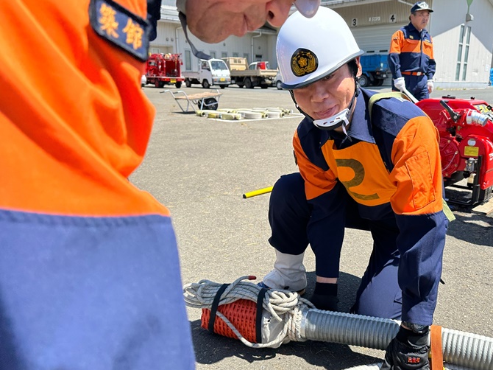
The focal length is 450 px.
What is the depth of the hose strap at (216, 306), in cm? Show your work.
Edge pixels: (221, 284), (215, 334)
True size ≈ 25.6 cm
Size in pixels = √((221 − 215)² + (334 − 284)²) = 50 px
Distance from the camera = focal length × true size / size in pixels = 450 × 25.6 / 50 = 230.4 cm
